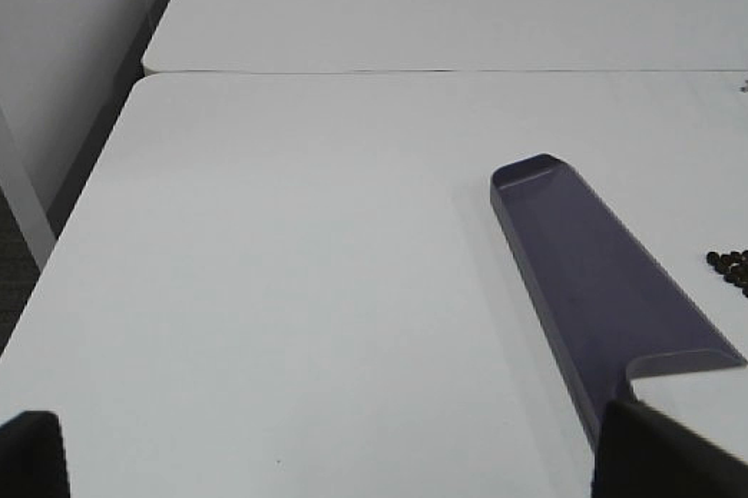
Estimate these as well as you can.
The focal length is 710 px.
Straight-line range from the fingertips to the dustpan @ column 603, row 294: 40.2 centimetres.
